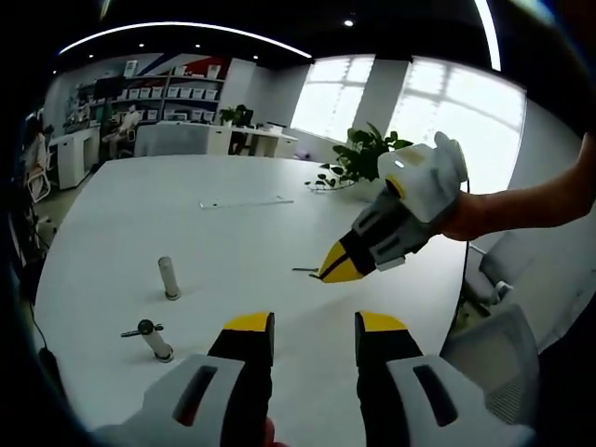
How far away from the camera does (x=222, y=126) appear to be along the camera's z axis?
2.65m

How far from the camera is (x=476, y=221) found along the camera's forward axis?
0.511 ft

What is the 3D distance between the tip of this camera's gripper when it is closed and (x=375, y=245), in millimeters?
112

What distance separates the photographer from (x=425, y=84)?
181.1cm

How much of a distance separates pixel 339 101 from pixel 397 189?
3597 mm

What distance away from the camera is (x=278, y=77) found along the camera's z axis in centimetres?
411.4

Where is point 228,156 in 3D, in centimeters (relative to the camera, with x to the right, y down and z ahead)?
(-44.9, -37.9, 94.4)

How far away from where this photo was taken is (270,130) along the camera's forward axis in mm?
3330

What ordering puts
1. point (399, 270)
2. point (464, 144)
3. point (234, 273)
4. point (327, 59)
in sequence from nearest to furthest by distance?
point (234, 273) < point (399, 270) < point (464, 144) < point (327, 59)

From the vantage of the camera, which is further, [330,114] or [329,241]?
[330,114]

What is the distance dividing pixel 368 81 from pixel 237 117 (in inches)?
87.05

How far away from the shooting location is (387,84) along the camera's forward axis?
2175 mm

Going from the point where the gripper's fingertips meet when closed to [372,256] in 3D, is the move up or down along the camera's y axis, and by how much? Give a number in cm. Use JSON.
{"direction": "up", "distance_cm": 2.8}

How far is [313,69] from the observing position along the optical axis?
10.843 feet

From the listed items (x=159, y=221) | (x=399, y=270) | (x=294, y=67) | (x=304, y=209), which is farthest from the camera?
(x=294, y=67)

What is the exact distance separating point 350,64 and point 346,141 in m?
1.69

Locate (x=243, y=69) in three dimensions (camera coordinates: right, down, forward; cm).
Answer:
(-179.6, -414.0, 367.9)

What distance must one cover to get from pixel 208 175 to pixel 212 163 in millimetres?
185

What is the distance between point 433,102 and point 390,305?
2710mm

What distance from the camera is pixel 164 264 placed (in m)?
0.19

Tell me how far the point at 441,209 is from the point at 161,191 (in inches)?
24.93

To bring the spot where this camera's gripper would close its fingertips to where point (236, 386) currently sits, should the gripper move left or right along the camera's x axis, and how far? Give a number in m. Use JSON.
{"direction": "left", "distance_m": 0.028}

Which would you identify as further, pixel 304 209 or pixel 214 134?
pixel 214 134

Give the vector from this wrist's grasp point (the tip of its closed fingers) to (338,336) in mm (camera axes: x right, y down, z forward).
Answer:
(35, 100, 137)

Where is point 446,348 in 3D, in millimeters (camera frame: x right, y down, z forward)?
(254, 229, 253)

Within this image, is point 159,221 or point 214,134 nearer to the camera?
point 159,221

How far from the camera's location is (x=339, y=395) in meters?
0.17
